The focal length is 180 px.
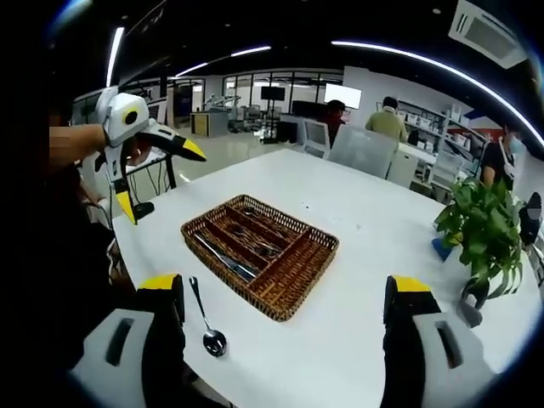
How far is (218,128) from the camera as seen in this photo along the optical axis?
4.903m

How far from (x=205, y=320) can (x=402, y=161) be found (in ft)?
9.437

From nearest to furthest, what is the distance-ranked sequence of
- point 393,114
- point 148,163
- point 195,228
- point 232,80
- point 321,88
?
point 195,228
point 148,163
point 393,114
point 321,88
point 232,80

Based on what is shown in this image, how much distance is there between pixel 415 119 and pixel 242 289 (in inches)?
207.15

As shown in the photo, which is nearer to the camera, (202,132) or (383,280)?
(383,280)

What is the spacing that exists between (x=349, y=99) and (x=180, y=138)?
3041 millimetres

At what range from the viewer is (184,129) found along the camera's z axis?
19.054ft

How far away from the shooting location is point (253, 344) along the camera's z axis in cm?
24.3

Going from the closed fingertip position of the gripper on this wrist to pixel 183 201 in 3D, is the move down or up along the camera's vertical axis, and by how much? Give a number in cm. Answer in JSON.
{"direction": "up", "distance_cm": 4.5}

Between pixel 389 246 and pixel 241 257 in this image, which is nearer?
pixel 241 257

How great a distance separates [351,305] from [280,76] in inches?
280.52

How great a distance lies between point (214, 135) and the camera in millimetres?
4912

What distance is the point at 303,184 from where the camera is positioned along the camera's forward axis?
2.655ft

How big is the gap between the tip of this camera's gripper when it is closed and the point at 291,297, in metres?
0.261

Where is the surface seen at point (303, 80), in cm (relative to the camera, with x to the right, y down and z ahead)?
(77.9, -425.6, 542.2)

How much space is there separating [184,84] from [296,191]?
24.530 ft

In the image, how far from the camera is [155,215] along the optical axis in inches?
20.52

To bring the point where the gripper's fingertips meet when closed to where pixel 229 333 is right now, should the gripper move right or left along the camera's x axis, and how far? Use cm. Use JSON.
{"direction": "left", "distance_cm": 11.0}

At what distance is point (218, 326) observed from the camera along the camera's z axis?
0.866 ft

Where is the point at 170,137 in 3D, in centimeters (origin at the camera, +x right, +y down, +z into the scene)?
(-18.3, -10.0, 23.9)

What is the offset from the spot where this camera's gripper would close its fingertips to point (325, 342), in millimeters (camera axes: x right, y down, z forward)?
(70, 218, 125)

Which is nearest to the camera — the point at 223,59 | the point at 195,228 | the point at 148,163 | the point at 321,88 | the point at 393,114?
the point at 195,228

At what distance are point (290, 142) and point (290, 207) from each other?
14.311 ft

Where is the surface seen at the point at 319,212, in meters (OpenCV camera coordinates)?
(0.130, 0.051, 0.623)

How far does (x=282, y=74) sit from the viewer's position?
552.6 cm

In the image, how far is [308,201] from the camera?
0.687 meters

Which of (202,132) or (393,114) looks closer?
(393,114)
